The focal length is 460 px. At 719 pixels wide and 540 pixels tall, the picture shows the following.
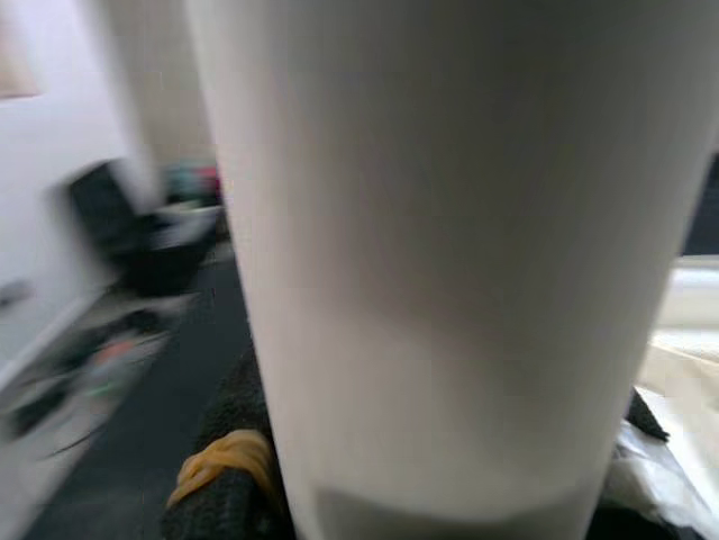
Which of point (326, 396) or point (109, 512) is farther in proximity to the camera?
point (109, 512)

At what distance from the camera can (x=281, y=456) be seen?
6.4cm

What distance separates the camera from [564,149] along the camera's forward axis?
1.79 inches

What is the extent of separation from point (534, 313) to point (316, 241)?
2.7cm

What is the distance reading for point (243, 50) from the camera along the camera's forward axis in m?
0.05

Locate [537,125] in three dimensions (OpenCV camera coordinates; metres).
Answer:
(0.018, -0.013, 0.044)

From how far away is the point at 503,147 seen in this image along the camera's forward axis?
0.05 m

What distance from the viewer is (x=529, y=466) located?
2.42 inches

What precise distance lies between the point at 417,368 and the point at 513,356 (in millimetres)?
12

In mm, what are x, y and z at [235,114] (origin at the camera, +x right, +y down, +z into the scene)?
(-14, -17, 53)

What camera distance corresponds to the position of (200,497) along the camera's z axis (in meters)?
0.06

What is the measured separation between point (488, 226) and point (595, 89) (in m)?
0.02

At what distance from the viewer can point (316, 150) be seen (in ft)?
0.17

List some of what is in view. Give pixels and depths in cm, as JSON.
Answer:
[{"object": "leg", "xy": [449, 246], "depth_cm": 5.1}]

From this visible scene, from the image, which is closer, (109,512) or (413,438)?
(413,438)

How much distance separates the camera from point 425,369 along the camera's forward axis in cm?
5.6
